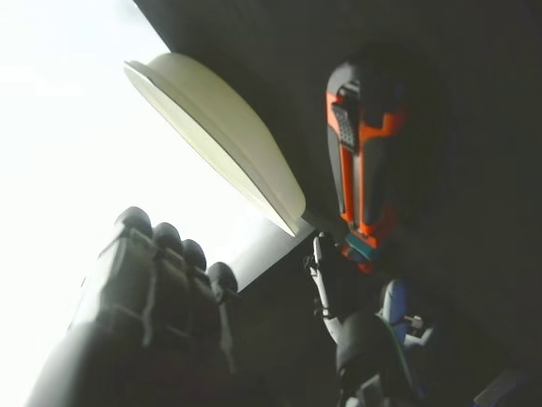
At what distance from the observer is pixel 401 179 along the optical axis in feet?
0.500

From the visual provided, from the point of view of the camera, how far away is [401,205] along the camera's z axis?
0.177 metres

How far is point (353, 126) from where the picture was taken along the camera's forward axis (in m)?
0.113

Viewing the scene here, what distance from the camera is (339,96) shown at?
0.111 meters

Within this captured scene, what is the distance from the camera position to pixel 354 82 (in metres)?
0.102

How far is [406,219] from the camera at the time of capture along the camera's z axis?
0.617 feet
